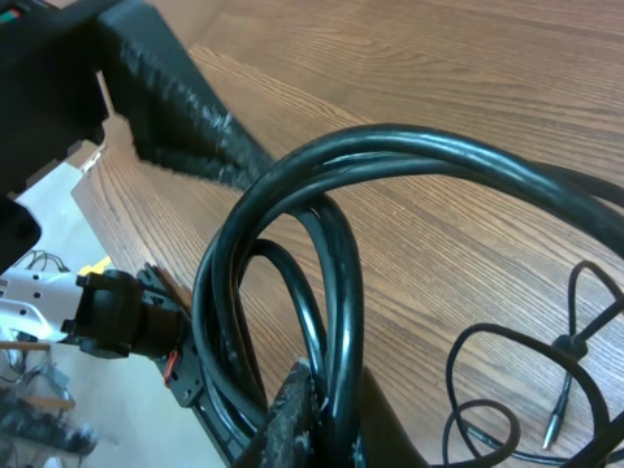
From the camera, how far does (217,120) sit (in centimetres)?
14.6

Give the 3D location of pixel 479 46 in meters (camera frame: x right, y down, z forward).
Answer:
(0.221, -0.248, 0.538)

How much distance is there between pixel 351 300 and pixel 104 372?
2.157 m

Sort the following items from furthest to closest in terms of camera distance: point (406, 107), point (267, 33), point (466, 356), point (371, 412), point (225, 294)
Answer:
point (267, 33), point (406, 107), point (466, 356), point (225, 294), point (371, 412)

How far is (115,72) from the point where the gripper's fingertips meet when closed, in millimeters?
133

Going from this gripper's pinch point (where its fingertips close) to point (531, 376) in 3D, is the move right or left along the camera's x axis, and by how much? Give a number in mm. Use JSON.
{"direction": "right", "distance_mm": 185}

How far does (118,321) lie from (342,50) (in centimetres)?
51.4

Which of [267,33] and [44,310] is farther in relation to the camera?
[267,33]

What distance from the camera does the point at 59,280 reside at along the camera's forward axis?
0.448m

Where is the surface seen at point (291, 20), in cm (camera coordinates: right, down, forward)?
(-3.7, -40.2, 79.4)

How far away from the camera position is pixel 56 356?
2182 millimetres

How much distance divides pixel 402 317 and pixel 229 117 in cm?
34.5

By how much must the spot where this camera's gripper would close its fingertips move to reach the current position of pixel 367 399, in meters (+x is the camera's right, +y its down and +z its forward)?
(0.003, -0.005, -0.020)

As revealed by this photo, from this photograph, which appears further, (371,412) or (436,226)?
(436,226)

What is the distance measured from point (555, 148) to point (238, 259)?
431mm

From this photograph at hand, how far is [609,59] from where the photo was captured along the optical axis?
17.20 inches

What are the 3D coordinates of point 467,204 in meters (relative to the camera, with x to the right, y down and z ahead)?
(0.172, -0.032, 0.454)

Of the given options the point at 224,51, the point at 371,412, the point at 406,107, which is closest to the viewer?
the point at 371,412

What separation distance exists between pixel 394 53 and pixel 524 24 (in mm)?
179

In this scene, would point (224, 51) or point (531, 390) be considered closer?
point (531, 390)

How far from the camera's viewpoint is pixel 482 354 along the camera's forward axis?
0.384m

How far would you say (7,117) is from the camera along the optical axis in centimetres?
13.5

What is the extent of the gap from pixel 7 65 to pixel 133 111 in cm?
4.4

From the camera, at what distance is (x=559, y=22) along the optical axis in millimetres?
488

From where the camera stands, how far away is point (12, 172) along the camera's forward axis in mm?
150

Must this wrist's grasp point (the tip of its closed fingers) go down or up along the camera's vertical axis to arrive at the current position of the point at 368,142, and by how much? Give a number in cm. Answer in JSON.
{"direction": "up", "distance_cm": 5.3}

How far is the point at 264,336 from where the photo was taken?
1.716ft
